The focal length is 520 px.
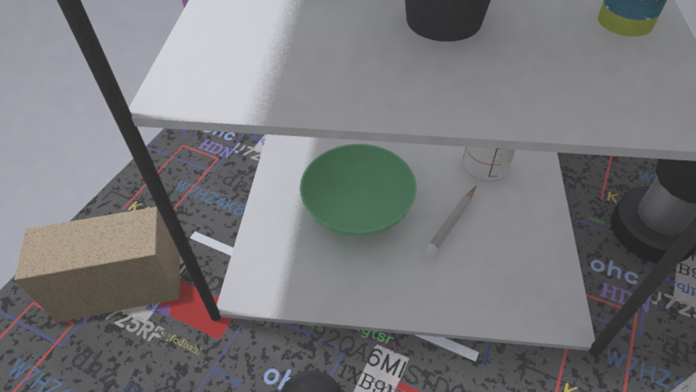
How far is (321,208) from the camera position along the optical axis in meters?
0.693

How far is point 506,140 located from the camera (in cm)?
35.5

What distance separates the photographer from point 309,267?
649mm

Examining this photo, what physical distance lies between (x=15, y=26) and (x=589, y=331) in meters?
2.509

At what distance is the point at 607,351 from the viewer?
58.2 centimetres

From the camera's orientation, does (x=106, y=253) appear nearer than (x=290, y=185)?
Yes

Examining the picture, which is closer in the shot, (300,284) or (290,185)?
(300,284)

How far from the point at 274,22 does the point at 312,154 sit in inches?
13.12

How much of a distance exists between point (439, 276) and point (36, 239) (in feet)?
1.507

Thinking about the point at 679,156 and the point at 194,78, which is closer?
the point at 679,156

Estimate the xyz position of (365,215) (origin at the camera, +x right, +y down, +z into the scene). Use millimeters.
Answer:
(23, 25, 694)

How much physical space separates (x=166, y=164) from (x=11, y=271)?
38.50 inches

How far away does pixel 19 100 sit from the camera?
6.281ft

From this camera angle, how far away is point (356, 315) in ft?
1.991

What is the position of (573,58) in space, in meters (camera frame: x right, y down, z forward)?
(0.177, -0.108, 0.411)

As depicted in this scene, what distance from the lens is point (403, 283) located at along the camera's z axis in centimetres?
63.2

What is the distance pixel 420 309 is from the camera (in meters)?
0.610
